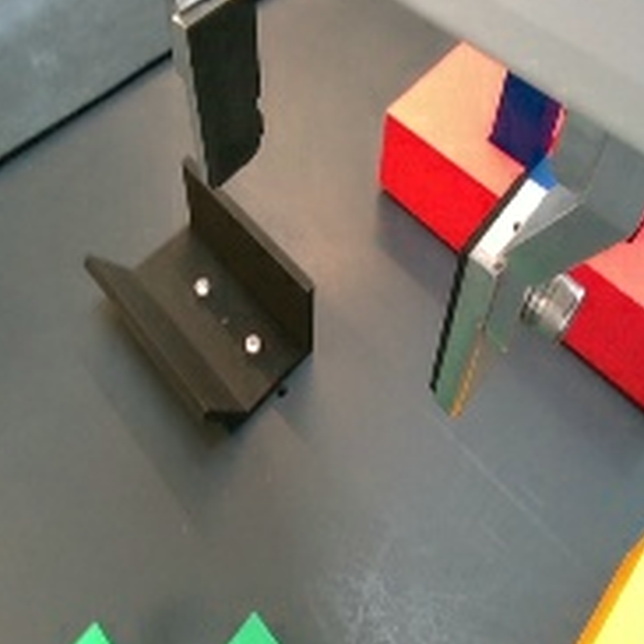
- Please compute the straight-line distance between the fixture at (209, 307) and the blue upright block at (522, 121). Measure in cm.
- 22.0 cm
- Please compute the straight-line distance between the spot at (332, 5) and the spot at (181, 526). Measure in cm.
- 42.2 cm
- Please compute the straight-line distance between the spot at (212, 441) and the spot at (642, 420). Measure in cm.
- 26.5 cm
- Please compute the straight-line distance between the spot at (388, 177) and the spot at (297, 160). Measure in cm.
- 7.6 cm
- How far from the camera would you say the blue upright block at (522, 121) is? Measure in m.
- 0.356 m
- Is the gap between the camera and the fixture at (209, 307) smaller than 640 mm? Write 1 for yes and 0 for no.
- 1
